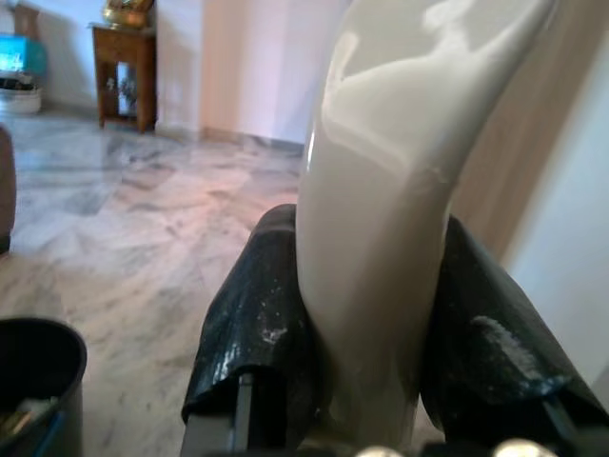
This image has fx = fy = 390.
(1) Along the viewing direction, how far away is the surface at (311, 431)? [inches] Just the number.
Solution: 2.6
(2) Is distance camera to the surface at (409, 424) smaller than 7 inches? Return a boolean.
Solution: true
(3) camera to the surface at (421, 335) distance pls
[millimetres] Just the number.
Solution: 61
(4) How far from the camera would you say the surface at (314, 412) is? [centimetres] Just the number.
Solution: 6.2
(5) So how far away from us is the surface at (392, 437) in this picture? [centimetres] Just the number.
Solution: 6.8
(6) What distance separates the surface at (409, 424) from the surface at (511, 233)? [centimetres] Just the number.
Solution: 108.7
